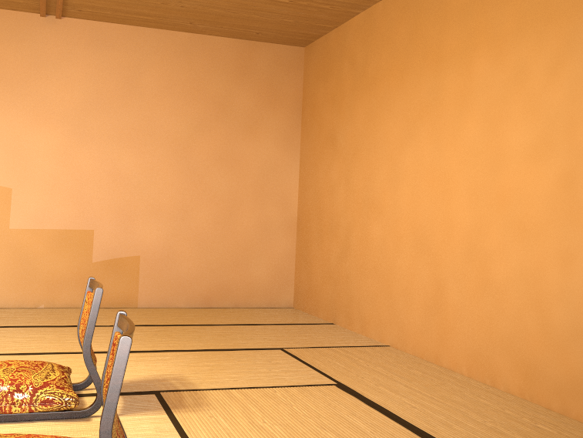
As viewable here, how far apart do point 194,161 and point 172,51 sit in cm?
100

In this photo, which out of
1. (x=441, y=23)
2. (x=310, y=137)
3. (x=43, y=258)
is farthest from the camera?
(x=310, y=137)

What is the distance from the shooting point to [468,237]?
3.99 metres

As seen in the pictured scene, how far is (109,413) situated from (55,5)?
463 cm

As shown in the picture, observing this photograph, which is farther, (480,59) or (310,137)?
(310,137)

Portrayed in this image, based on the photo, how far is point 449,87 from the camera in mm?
4258

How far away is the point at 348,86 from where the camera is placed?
222 inches

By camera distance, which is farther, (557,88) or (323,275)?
(323,275)

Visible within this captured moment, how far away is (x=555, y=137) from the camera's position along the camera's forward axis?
11.1 ft

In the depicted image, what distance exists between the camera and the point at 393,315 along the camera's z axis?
4.77 m

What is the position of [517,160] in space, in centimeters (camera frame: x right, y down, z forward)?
(118, -30, 362)

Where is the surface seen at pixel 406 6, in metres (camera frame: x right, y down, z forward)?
(0.79, -1.46, 4.81)

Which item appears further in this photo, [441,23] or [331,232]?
[331,232]

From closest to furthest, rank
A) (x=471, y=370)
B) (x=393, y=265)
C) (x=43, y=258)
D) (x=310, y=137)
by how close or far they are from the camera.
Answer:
(x=471, y=370) → (x=393, y=265) → (x=43, y=258) → (x=310, y=137)

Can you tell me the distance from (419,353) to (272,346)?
96cm

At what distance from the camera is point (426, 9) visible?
15.0ft

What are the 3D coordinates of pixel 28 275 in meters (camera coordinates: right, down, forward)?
(-2.26, 0.49, 5.77)

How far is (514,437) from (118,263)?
408 centimetres

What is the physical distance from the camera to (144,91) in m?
6.09

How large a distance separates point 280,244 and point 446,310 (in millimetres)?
2636

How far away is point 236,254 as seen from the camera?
6.41 metres

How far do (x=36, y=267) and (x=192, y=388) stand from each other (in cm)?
300

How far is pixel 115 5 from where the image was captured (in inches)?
215
